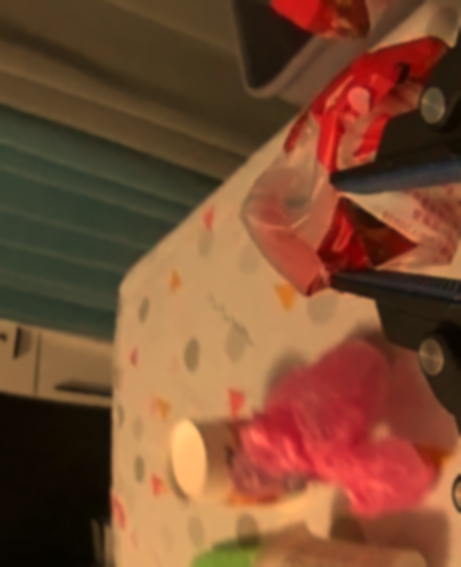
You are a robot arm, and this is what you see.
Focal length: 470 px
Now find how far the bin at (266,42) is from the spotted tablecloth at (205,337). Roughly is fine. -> Around 0.30 m.
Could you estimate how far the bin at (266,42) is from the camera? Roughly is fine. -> Around 0.42 m.
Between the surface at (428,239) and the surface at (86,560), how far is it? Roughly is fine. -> Around 1.71 m.
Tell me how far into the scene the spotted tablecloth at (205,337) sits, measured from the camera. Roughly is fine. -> Around 0.43 m.
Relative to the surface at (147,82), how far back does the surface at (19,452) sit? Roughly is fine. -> Around 0.78 m.
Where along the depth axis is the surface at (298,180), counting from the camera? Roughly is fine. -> Around 0.14 m.
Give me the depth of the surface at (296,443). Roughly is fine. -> Around 0.20 m.
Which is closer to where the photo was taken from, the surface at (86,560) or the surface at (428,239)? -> The surface at (428,239).
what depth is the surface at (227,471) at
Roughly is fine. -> Around 0.26 m.
